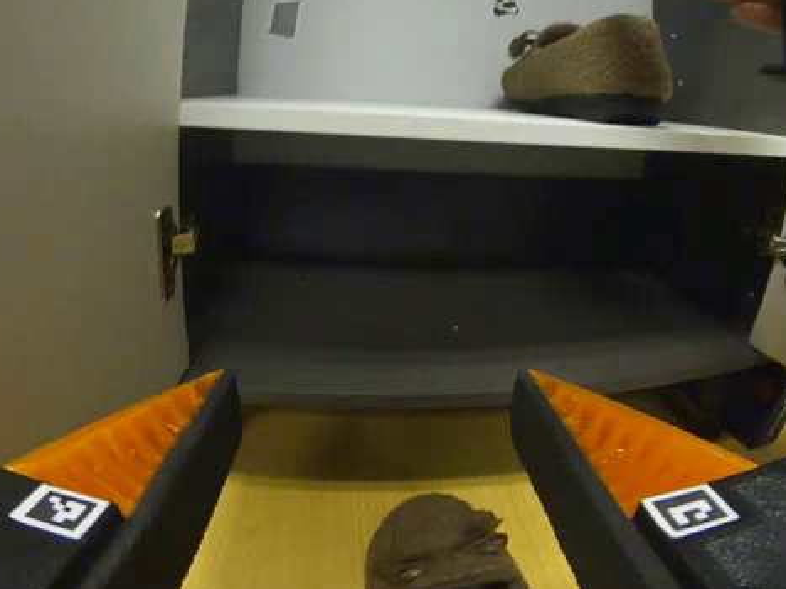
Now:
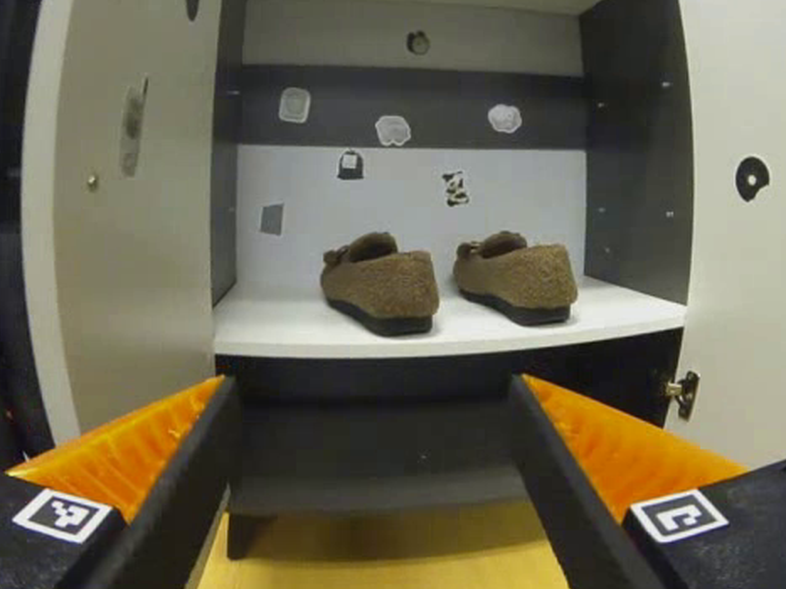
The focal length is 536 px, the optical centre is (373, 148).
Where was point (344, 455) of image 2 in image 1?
[349, 316]
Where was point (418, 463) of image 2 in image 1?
[446, 330]
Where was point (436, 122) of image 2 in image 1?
out of view
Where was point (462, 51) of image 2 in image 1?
out of view
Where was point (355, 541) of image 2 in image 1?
[355, 440]
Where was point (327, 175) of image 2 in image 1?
out of view
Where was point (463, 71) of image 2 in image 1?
out of view
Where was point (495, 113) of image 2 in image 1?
out of view
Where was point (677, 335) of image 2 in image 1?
out of view
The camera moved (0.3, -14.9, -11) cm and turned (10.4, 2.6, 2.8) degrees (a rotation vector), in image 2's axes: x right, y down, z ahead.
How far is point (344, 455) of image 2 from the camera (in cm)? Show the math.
Match in image 1: (349, 316)
Lens distortion: too large to triangulate
Depth by eye ≈ 51.3 cm
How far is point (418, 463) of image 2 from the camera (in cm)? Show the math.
Match in image 1: (446, 330)
Lens distortion: too large to triangulate
Depth by eye ≈ 49.1 cm
